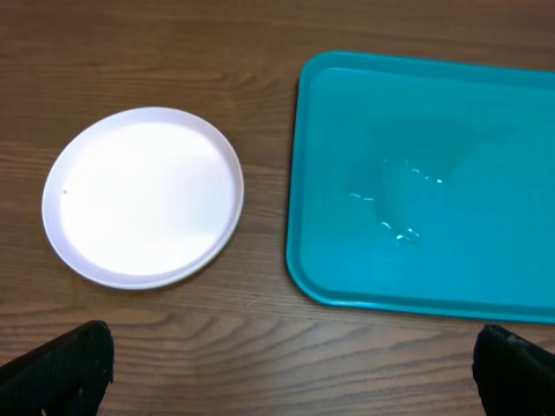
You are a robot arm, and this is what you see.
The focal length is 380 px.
Figure out whether the spot at pixel <256, 184> or the spot at pixel <378, 363> is nearer the camera. Format: JSON
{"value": "spot at pixel <378, 363>"}
Figure out whether the spot at pixel <118, 203> or the spot at pixel <102, 359> is nearer the camera. Format: JSON
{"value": "spot at pixel <102, 359>"}
Distance of the spot at pixel <204, 141> from the lens in cm? Format: JSON
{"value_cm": 39.6}
Estimate the distance between the camera and the spot at pixel <347, 135>. Report lengths in cm. Format: JSON
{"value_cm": 42.0}
What's the distance from my viewpoint to the spot at pixel <306, 222> in cm? Format: JSON
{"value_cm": 37.9}
